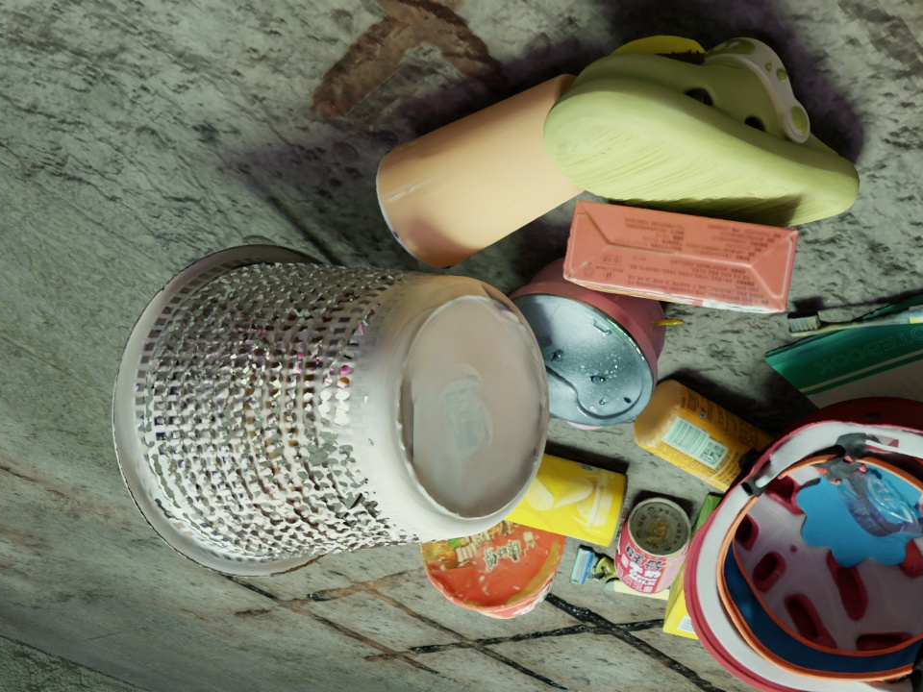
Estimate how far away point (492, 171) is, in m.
0.460
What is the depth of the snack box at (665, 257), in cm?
49.8
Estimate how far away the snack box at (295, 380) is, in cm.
77.6
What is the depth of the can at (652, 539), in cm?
85.7
